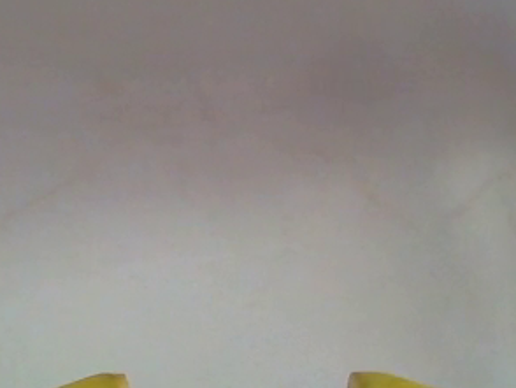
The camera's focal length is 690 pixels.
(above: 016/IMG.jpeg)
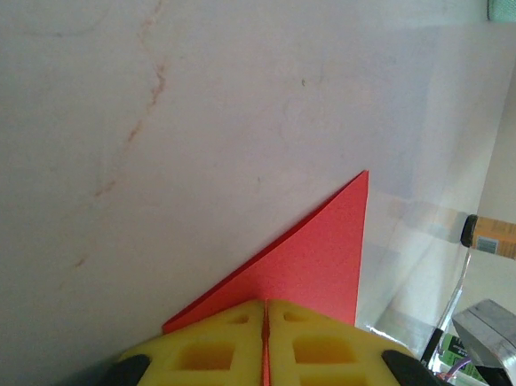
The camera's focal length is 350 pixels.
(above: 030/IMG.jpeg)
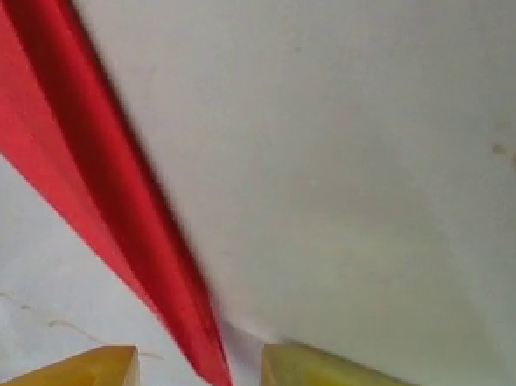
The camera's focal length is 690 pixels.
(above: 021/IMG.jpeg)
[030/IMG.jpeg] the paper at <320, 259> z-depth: 121 mm
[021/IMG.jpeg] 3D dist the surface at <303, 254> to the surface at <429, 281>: 16 mm
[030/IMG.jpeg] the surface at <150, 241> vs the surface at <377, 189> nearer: The surface at <150, 241>
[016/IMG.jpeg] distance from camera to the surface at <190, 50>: 243 mm
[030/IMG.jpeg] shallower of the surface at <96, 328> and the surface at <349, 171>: The surface at <96, 328>
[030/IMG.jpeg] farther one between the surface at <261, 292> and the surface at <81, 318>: The surface at <261, 292>
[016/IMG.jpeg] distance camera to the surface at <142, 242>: 224 mm
